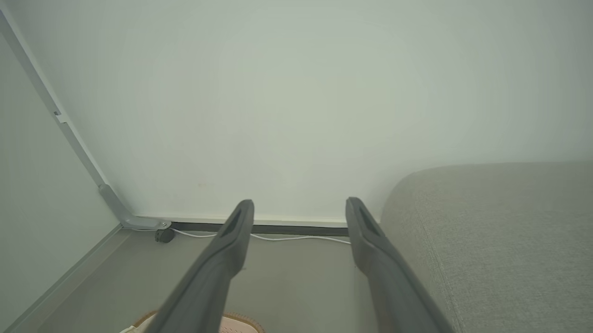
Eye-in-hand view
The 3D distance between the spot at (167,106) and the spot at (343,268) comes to 70.4 centimetres.
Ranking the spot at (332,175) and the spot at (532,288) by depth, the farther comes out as the spot at (332,175).
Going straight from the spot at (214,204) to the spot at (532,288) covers 82.3 centimetres.
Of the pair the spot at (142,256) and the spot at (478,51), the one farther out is the spot at (142,256).
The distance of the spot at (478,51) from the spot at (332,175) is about 43.1 centimetres.
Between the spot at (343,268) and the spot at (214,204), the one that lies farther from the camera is the spot at (214,204).
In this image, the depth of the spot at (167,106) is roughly 64.0 centimetres.
